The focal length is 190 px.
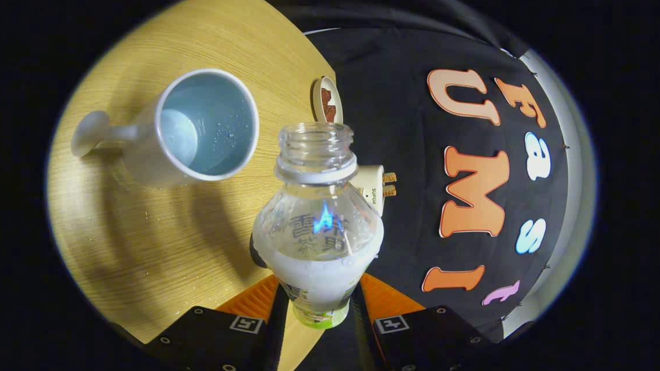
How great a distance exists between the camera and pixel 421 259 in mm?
611

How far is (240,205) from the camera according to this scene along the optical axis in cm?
23.1

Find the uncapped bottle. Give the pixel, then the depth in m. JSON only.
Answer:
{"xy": [317, 233], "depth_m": 0.074}

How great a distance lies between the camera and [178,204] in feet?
0.458

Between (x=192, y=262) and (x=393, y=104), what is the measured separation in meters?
0.782

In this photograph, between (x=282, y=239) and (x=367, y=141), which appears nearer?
(x=282, y=239)

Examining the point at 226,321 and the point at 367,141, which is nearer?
the point at 226,321

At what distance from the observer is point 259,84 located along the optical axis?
0.842 ft

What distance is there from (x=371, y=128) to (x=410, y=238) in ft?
1.610

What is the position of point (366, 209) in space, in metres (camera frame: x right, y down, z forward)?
(0.017, 0.013, 0.086)

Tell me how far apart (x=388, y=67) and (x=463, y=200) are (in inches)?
27.19

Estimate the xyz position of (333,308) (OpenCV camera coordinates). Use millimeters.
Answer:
(4, 99, 106)

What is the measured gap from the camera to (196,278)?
0.465 ft

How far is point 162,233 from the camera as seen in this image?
120 mm

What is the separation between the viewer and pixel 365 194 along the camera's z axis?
372 mm

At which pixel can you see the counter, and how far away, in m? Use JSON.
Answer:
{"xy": [177, 251], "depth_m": 0.131}

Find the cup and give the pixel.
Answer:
(201, 129)

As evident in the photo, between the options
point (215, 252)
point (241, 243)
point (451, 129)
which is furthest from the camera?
point (451, 129)

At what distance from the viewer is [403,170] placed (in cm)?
63.6

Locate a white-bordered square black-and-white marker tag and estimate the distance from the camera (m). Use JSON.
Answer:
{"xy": [245, 323], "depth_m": 0.057}
